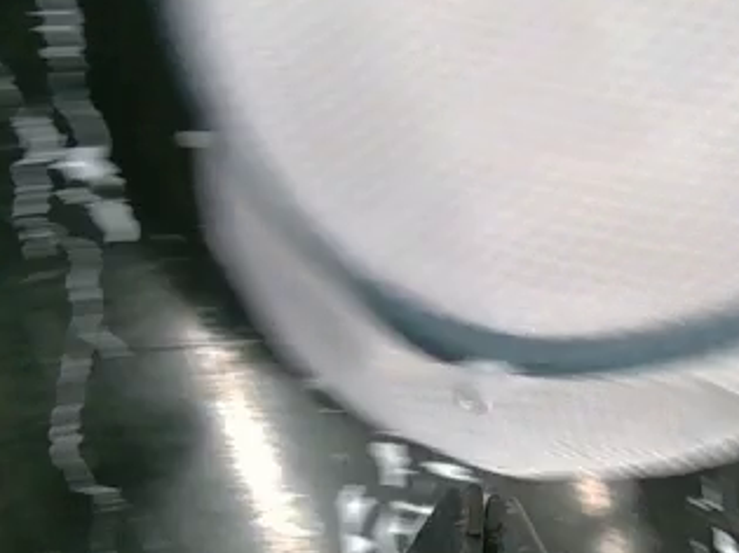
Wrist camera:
distance from camera to the point at (552, 530)? Roughly is fine.
Answer: The point at (552, 530) has a depth from the camera of 0.30 metres.
distance from camera to the point at (113, 294)? Roughly is fine.
Answer: The point at (113, 294) has a depth from the camera of 0.26 metres.
distance from camera to the point at (111, 73)? Roughly is fine.
Answer: The point at (111, 73) has a depth from the camera of 0.27 metres.
distance from camera to the point at (125, 413)? Roughly is fine.
Answer: The point at (125, 413) has a depth from the camera of 0.26 metres.
distance from camera to the point at (226, 519)? Roughly is fine.
Answer: The point at (226, 519) has a depth from the camera of 0.27 metres.
distance from camera to the point at (336, 472)? Roughly is fine.
Answer: The point at (336, 472) has a depth from the camera of 0.28 metres.
